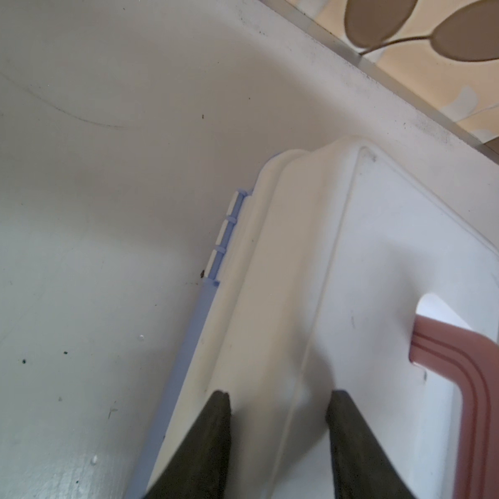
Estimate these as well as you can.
[request] What is the two-direction offset between the gripper axis and the lid at pixel <400, 259>?
1: right 5 cm / down 3 cm
2: right 5 cm / up 3 cm
3: left 5 cm / down 3 cm
4: left 5 cm / up 3 cm
[reply] 2: right 5 cm / up 3 cm
[request] Question for the scene: gripper goes 8 cm ahead in its facing direction — is the lid at pixel <400, 259> still beyond it?
1: Yes
2: No
[reply] 2: No
